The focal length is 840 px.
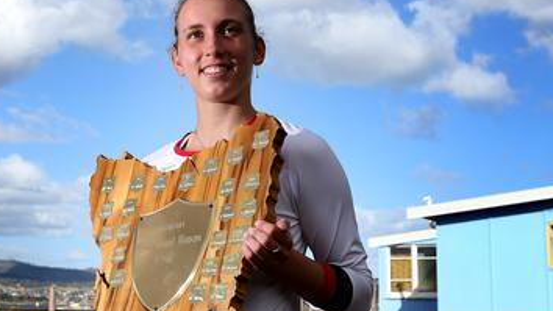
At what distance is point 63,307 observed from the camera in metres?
46.6

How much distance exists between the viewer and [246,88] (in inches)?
94.1

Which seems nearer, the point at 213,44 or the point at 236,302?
the point at 236,302

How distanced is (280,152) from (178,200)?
0.34m

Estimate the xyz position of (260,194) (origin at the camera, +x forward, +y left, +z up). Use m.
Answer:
(2.06, 0.04, -0.10)

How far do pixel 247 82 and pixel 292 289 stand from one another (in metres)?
0.63

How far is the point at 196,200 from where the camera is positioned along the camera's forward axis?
222 centimetres

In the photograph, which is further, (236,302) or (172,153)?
(172,153)

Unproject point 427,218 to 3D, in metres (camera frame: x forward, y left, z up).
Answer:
(24.36, -4.31, -1.79)

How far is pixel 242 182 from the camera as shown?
2.11 meters

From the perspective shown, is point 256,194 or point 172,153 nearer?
point 256,194

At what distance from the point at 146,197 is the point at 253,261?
0.51 meters

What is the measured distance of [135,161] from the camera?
7.91ft

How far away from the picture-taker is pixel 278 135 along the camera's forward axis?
207 centimetres

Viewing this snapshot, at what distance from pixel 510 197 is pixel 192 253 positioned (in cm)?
2122

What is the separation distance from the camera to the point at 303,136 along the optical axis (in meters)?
2.26

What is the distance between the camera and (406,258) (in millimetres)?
27416

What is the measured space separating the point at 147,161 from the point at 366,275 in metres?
0.77

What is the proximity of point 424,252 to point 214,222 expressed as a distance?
25.6 m

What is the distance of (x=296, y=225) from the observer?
2218mm

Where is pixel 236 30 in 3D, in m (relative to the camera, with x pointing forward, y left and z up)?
(2.38, 0.11, 0.35)
